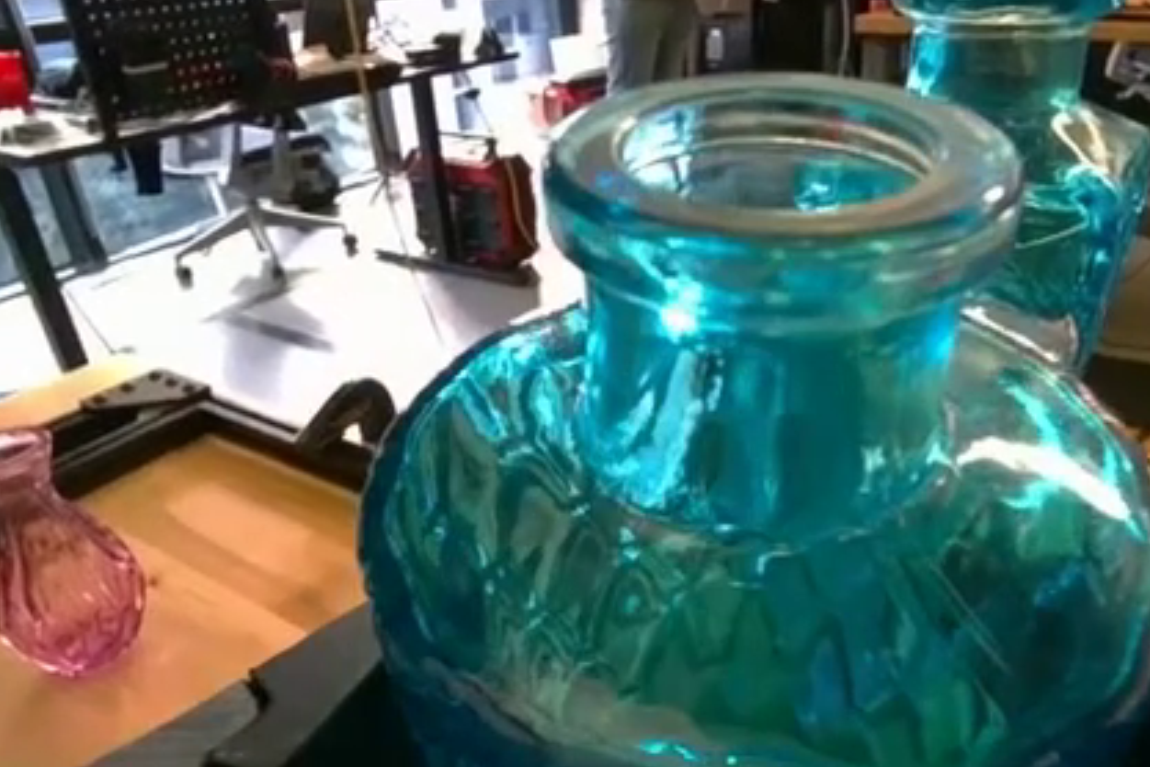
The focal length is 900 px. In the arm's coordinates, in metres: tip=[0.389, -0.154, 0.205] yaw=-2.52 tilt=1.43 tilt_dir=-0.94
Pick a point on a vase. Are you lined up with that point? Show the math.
Vase: at (62, 569)
Spot straight below the gripper: below the picture
Offset right in the picture: about -0.271 m
Offset up in the picture: about 0.225 m
Picture right, in the arm's axes = (cos(yaw), sin(yaw)) = (cos(-2.52), sin(-2.52)) = (-0.813, -0.582)
Picture up, in the arm's axes = (-sin(yaw), cos(yaw)) = (0.582, -0.813)
Move = offset right * picture right + offset up * picture up = -0.271 * (-0.813, -0.582) + 0.225 * (0.582, -0.813) = (0.351, -0.025) m
New position = tip + move = (0.389, -0.154) + (0.351, -0.025) = (0.740, -0.179) m
Length of the move = sqrt(0.351^2 + (-0.025)^2) = 0.352 m
Lined up (within 0.02 m)? 0.352 >= 0.02, so no
